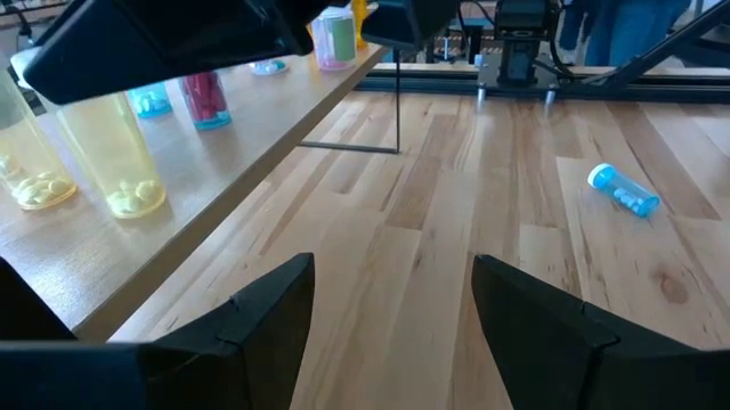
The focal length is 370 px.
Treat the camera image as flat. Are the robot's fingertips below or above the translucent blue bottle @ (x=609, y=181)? Below
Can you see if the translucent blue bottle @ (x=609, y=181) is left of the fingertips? No
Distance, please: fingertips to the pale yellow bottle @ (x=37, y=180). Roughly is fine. 16cm
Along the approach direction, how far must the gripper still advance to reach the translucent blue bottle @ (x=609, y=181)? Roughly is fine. 27cm
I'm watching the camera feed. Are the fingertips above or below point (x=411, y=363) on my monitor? Above
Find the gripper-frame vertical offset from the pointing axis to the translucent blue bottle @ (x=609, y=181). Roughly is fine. 5cm down
